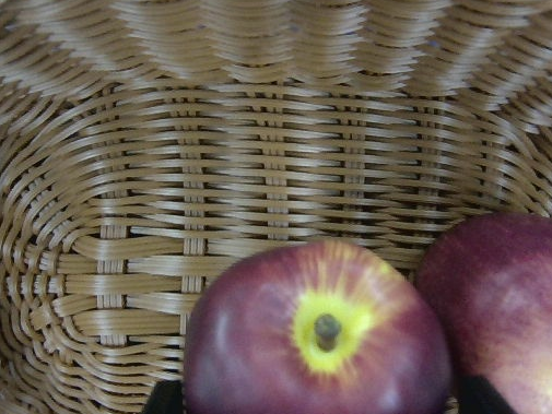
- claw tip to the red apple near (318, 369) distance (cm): 3.3
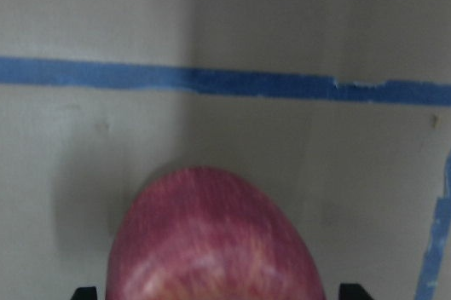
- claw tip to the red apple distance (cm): 5.5
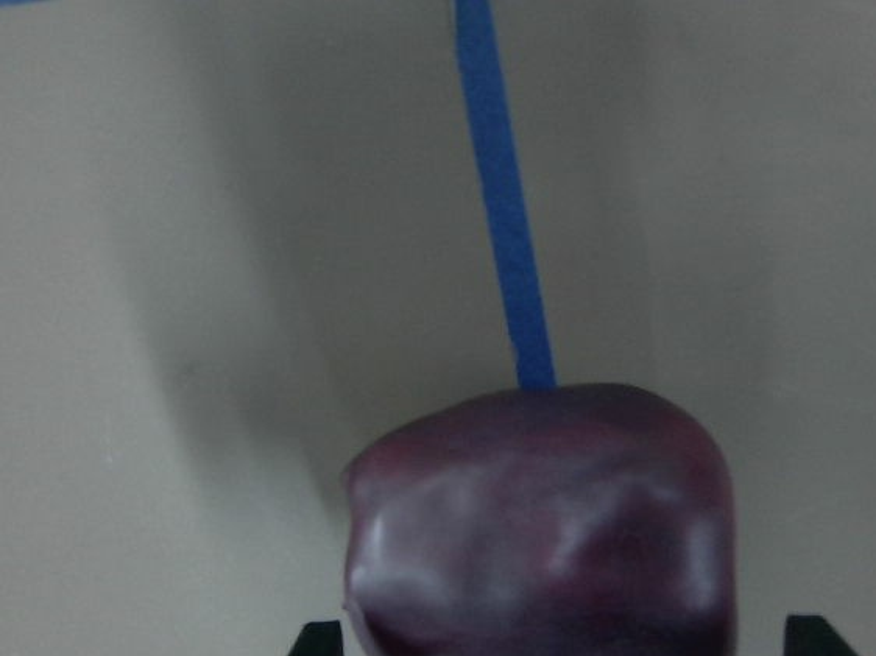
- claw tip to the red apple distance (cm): 3.5
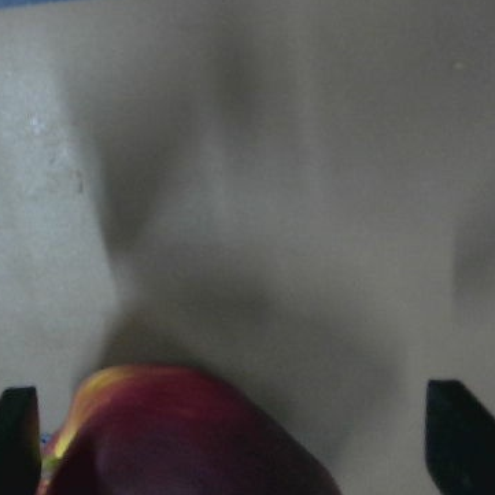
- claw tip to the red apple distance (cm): 2.1
